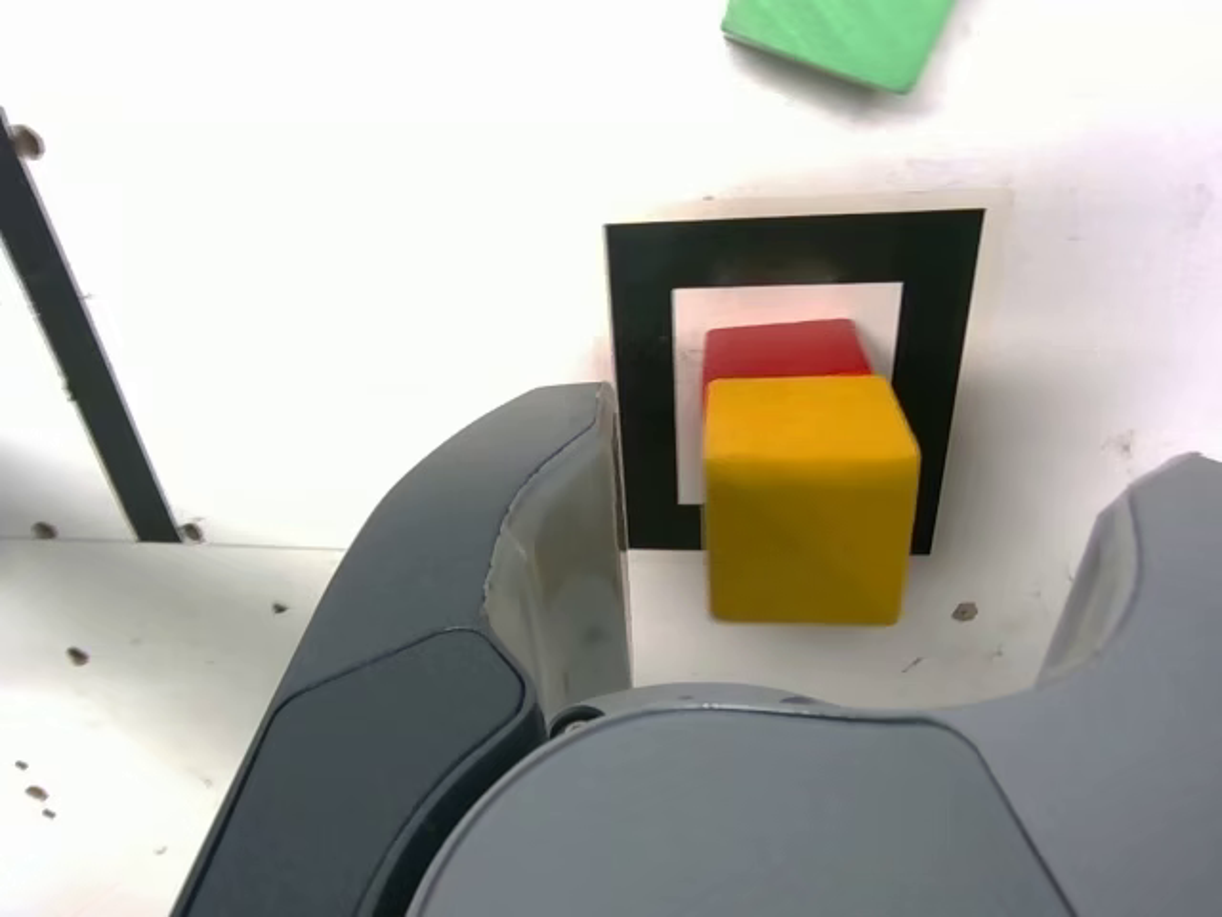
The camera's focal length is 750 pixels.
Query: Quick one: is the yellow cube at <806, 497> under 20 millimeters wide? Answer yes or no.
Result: No
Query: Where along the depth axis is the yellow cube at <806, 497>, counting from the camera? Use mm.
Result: The depth is 146 millimeters.
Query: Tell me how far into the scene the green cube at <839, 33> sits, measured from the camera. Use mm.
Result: Estimated at 140 millimeters.
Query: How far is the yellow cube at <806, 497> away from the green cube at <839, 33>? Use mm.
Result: Estimated: 88 millimeters.
